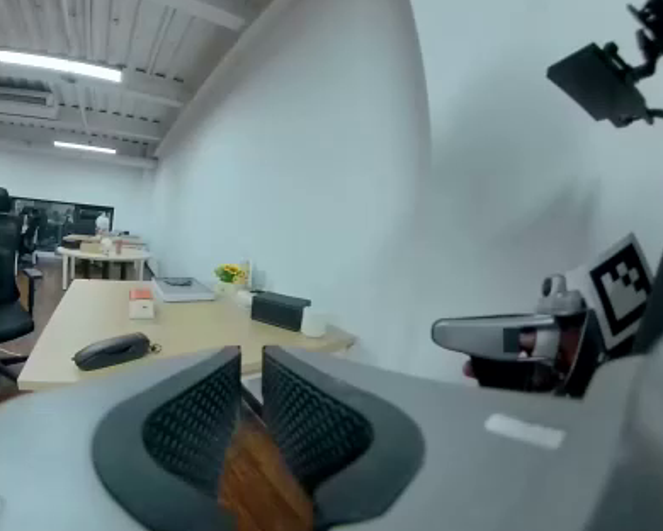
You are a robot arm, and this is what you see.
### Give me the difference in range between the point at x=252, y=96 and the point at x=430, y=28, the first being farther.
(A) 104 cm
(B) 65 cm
A

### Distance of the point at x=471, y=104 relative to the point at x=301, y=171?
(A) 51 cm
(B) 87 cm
B

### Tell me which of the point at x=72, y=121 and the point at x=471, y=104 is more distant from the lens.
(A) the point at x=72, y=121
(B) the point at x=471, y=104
A

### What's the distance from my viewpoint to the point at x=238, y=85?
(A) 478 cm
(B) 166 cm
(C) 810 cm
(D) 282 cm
B

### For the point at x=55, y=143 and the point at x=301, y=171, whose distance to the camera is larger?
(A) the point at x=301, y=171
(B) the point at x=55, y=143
B

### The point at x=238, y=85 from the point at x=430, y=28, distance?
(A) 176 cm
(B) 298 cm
A

